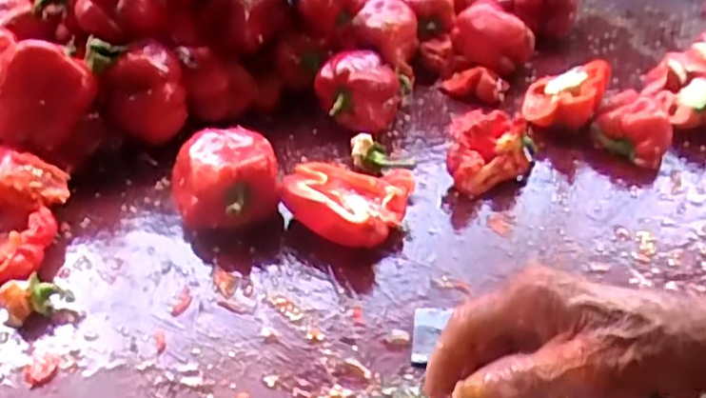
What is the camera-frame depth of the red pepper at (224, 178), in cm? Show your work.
Edge pixels: (171, 178), (278, 178)
True size across the view ≈ 10.8 cm
Size in pixels = 278 - 171 = 107 px
Focal length ≈ 670 px
Depth = focal length · true size / size in pixels = 670 · 10.8 / 107 = 67.6 cm
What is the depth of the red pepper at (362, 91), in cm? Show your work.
Edge pixels: (313, 88), (399, 88)
True size across the view ≈ 10.5 cm
Size in pixels = 399 - 313 = 86 px
Depth = focal length · true size / size in pixels = 670 · 10.5 / 86 = 81.8 cm
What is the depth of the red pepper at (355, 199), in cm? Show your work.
Edge pixels: (280, 199), (406, 211)
True size across the view ≈ 12.7 cm
Size in pixels = √((406 - 280)² + (211 - 199)²) = 127 px
Depth = focal length · true size / size in pixels = 670 · 12.7 / 127 = 67.0 cm
